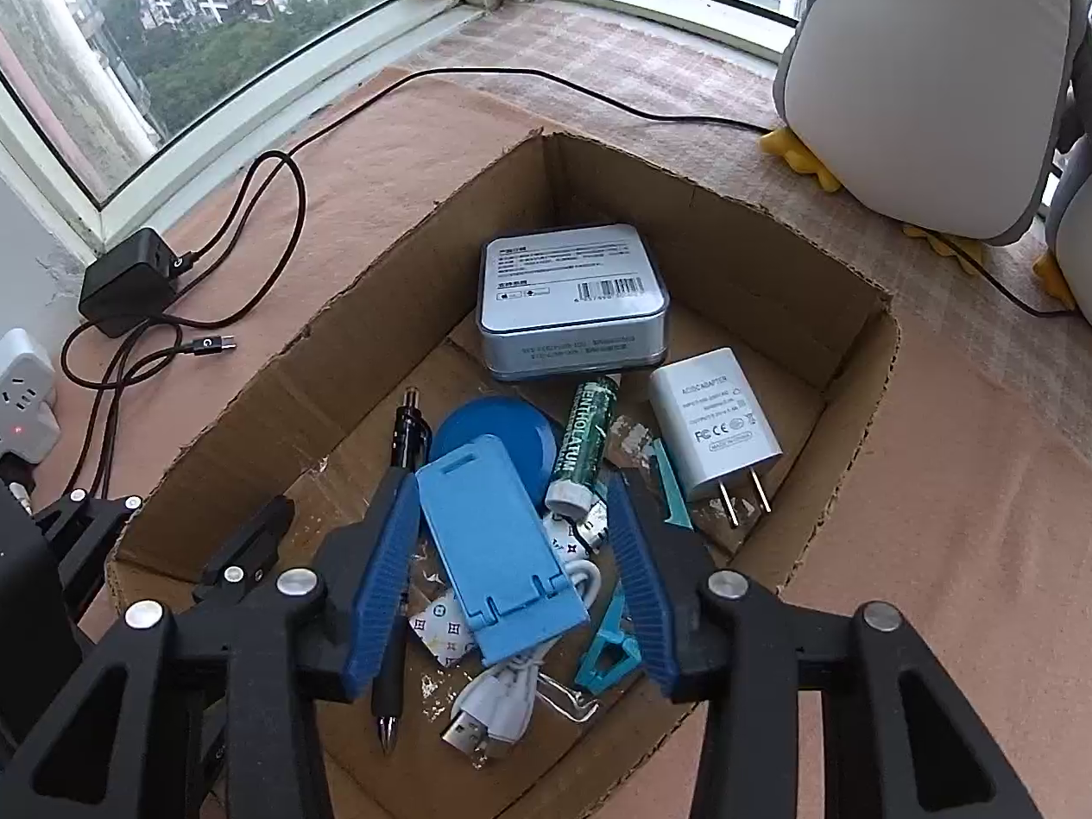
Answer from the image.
To head to the round blue lid, should the teal clip move down or up in the image?
Up
Is the width of the grey tin at (573, 297) too great for fingers that open to 10cm? Return a boolean.
False
Tell me if the teal clip is up or down from the grey tin at (573, 297) in this photo.
Down
In image coordinates, must the blue phone stand at (496, 556) move up or down to reach the round blue lid?
Up
How should the teal clip at (608, 651) be displaced, using the camera's left/right, up/down and forward/back directions, so that it sits where the Mentholatum lip balm at (587, 436) is? In cm, please.
0.6cm to the left / 7.1cm up / 2.7cm forward
